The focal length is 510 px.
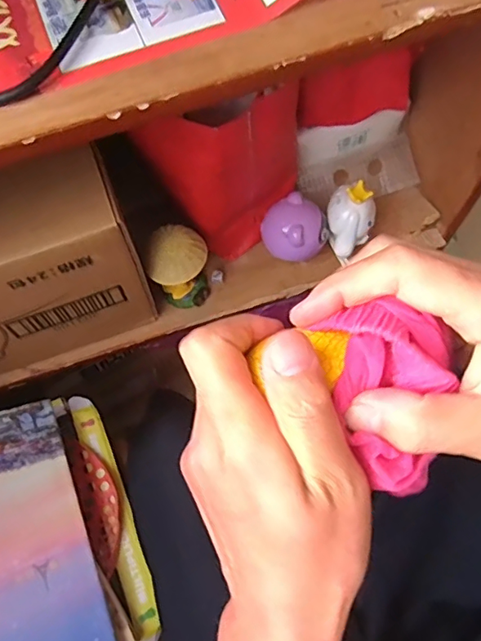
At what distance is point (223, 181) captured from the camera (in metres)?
0.465

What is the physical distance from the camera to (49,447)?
515 mm

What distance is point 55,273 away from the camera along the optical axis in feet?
1.397

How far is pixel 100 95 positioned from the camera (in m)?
0.303

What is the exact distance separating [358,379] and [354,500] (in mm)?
48

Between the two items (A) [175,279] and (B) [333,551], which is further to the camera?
(A) [175,279]

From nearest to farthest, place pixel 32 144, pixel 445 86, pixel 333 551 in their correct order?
pixel 333 551
pixel 32 144
pixel 445 86

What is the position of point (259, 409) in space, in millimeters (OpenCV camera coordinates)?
(8, 36, 205)

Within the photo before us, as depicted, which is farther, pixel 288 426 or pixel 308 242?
pixel 308 242

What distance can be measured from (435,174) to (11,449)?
0.538m

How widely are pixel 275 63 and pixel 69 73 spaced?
0.123 m

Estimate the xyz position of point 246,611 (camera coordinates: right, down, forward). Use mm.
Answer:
(3, 128, 223)

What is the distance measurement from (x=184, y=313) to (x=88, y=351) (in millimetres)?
113

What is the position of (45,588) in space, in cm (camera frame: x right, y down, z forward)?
(-17.2, 23.6, 44.8)

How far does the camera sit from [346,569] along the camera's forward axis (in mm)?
204

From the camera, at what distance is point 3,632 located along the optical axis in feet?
1.397

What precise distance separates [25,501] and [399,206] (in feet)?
1.703

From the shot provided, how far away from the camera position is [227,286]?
596 millimetres

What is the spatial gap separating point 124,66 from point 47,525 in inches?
15.58

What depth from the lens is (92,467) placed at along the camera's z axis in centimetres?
54.7

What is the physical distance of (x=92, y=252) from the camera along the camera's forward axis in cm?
42.1

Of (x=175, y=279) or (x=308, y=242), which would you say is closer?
(x=175, y=279)

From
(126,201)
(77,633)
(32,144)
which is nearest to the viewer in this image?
(32,144)
